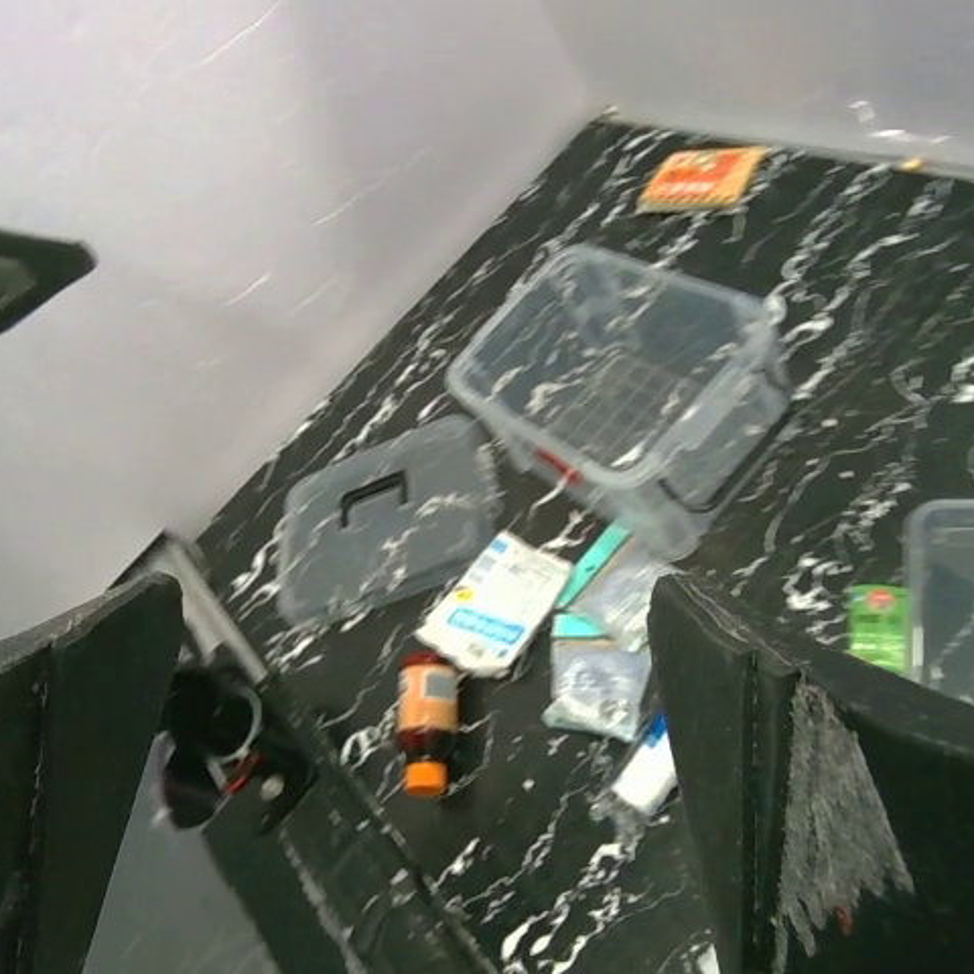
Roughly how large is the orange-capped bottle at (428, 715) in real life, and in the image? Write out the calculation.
Physical span ≈ 10.4 cm
Edge pixels: (428, 652), (428, 796)
Span in the image = 796 - 652 = 144 px
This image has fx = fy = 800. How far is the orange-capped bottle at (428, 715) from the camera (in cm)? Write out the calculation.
Depth = focal length * physical span / span in the image = 800 * 10.4 / 144 = 57.8 cm
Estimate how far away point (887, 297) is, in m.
0.630
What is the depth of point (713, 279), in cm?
73.1
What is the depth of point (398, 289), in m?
0.951
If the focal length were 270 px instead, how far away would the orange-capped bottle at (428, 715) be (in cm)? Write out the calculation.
Depth = focal length * physical span / span in the image = 270 * 10.4 / 144 = 19.5 cm
